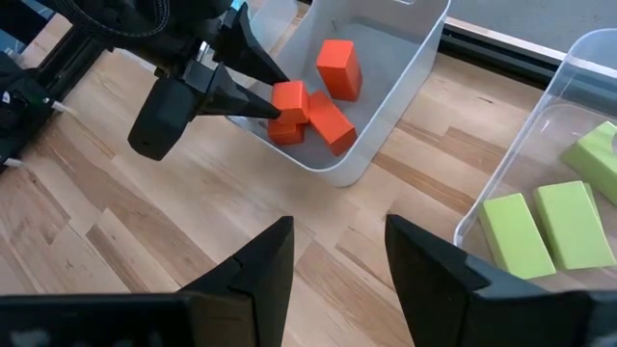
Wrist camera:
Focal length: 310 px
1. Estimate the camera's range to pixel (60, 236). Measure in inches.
About 16.1 in.
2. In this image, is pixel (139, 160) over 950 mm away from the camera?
no
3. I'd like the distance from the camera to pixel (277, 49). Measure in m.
Estimated at 0.407 m.
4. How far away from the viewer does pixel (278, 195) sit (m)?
Roughly 0.339 m from the viewpoint.
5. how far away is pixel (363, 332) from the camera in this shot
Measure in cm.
27.3 cm, roughly.
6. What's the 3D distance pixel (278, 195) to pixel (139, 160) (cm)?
Estimated: 21.0 cm.
